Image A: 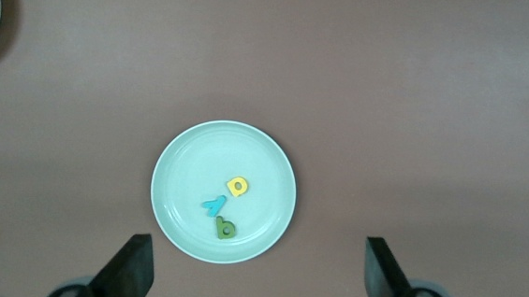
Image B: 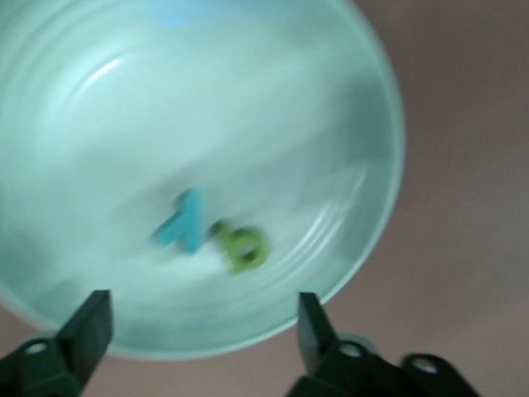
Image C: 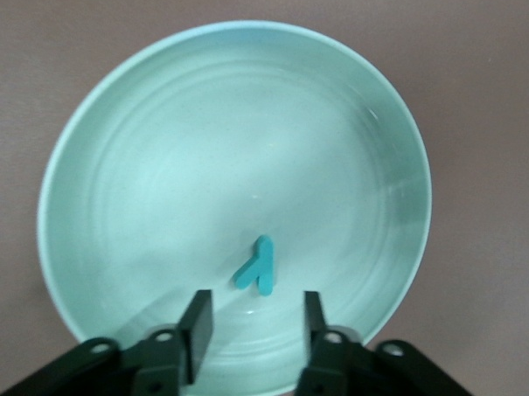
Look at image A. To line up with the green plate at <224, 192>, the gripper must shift left.
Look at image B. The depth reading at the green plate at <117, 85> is 6 inches.
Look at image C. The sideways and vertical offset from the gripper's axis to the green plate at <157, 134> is 2 inches left and 3 inches up.
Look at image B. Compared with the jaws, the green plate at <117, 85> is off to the left.
